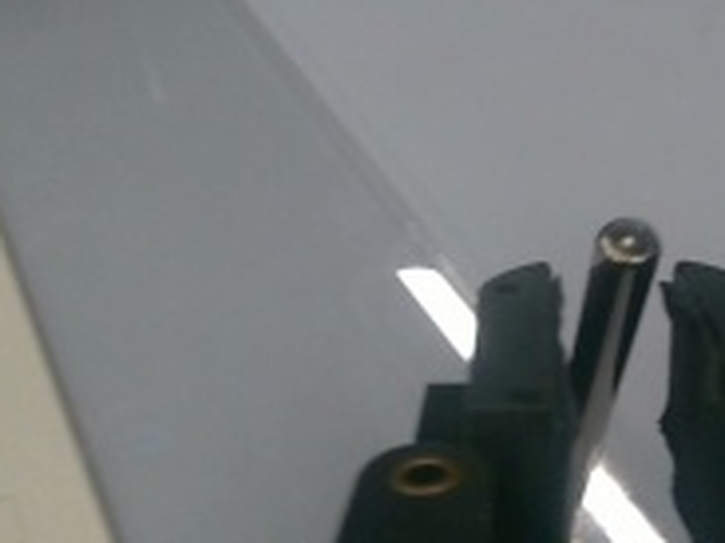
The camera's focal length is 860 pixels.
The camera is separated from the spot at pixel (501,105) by 19.9 cm.
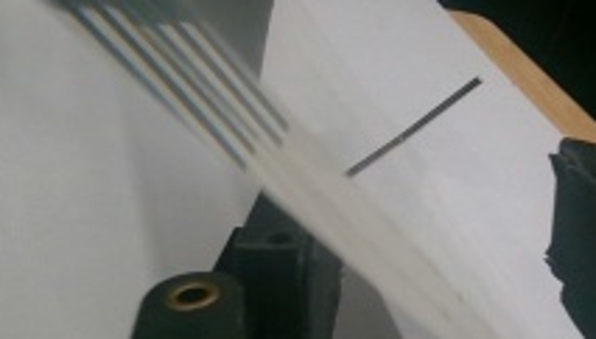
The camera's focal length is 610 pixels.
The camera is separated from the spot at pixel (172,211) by 30.4 cm.
